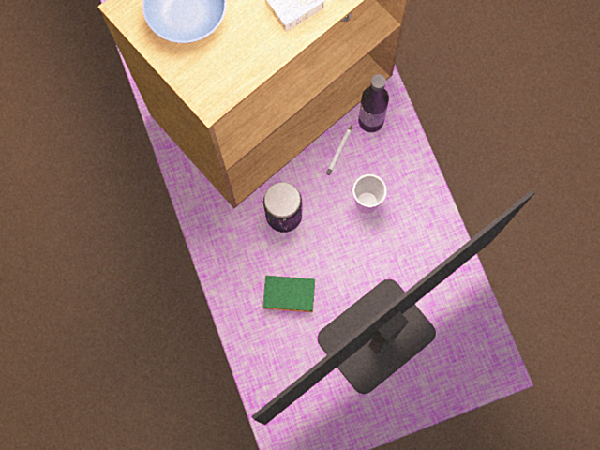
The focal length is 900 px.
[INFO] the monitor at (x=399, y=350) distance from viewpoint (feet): 6.4
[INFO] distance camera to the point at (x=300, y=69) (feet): 6.0
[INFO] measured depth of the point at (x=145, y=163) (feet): 9.6
